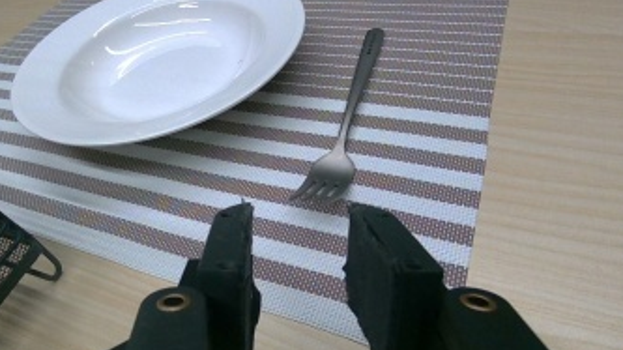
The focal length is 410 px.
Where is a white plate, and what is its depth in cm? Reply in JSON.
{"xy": [171, 51], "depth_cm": 32.9}
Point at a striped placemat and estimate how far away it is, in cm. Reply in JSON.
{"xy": [126, 203], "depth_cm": 24.1}
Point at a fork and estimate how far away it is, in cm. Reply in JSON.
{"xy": [330, 176], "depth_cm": 22.3}
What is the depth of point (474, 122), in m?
0.233
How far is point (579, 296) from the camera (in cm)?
16.4
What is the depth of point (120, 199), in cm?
24.4
